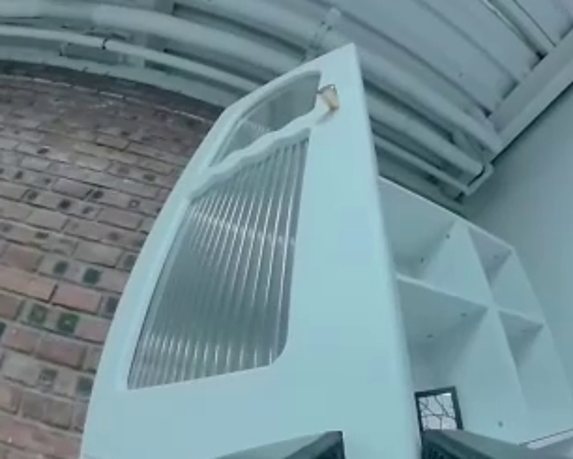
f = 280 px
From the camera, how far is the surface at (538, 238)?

0.98m

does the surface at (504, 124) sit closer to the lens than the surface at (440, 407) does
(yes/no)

No

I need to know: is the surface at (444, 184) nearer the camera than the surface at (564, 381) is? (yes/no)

No

